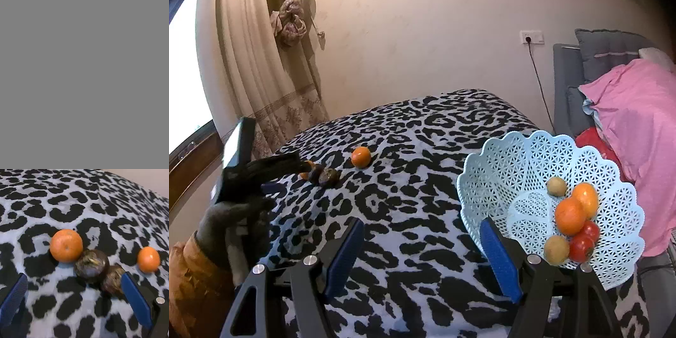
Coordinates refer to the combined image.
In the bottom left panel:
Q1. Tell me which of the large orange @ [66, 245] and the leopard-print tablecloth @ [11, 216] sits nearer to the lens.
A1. The large orange

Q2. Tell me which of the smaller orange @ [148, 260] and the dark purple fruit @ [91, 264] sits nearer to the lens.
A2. The dark purple fruit

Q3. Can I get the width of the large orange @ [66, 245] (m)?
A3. Around 0.039m

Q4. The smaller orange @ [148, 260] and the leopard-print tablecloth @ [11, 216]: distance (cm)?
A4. Around 21.4cm

